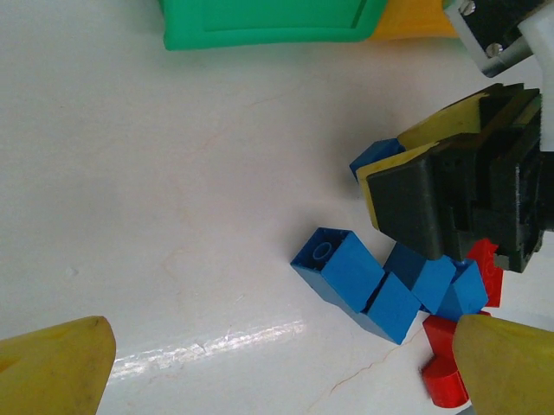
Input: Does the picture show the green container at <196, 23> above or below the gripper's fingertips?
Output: Above.
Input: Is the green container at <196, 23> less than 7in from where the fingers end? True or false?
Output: True.
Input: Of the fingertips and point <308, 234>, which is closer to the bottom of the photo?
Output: The fingertips.
